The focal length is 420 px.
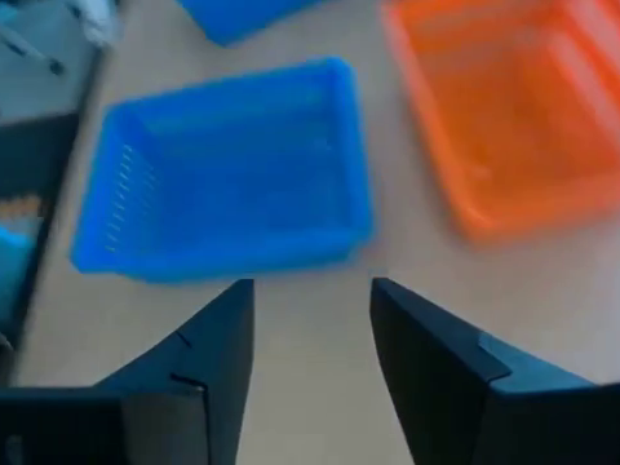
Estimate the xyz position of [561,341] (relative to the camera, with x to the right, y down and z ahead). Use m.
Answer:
(0.113, 0.049, 0.196)

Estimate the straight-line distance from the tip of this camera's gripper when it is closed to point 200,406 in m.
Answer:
0.058

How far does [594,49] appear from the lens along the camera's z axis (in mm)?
242

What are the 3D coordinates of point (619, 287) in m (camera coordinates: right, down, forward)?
(0.142, 0.025, 0.201)

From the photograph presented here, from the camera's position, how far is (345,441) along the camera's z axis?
0.645 feet

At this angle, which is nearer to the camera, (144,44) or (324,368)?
(324,368)

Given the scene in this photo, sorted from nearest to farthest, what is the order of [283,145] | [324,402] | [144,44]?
1. [324,402]
2. [283,145]
3. [144,44]

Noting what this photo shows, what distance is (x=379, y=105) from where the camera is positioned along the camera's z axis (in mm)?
280

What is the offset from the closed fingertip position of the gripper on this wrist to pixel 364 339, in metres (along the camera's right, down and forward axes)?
(0.023, 0.035, 0.105)

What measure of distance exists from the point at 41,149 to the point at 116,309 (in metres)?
0.176

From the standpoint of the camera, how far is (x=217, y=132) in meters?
0.272

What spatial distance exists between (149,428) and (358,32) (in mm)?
327

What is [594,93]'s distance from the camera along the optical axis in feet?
0.797

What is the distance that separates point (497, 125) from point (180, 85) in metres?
0.235

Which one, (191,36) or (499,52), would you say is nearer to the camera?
(499,52)

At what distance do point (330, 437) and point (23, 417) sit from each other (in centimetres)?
18.7

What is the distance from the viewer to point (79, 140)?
33.5cm

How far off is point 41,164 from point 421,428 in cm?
35.4

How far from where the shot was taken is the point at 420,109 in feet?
0.694

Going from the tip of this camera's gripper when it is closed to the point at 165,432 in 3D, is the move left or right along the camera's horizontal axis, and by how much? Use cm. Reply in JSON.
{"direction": "left", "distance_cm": 1.9}

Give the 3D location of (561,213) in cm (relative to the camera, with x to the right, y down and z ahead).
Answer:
(10.9, -0.8, 18.9)

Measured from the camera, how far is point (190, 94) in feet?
0.818

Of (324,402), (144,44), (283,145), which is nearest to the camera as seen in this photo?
(324,402)

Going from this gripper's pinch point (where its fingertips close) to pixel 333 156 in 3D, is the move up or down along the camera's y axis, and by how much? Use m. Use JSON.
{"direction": "up", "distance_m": 0.066}

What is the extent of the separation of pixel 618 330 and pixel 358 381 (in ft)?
0.384

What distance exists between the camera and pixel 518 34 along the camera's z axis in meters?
0.254

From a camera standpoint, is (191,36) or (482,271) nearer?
(482,271)
